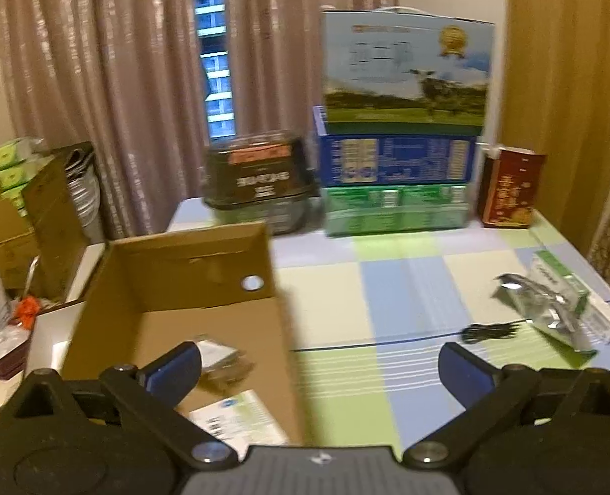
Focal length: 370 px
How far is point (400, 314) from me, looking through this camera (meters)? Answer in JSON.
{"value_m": 0.50}

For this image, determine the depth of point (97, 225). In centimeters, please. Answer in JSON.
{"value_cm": 148}

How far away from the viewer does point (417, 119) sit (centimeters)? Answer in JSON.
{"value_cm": 56}

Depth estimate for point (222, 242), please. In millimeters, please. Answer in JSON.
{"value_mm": 471}

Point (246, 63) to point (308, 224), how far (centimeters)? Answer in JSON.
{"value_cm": 103}

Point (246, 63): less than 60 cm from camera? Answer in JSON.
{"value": false}

